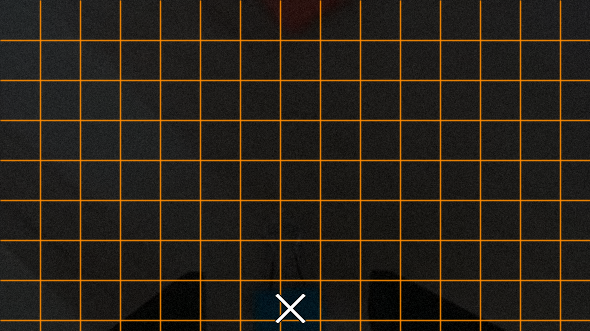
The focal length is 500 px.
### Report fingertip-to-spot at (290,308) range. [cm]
0.5 cm

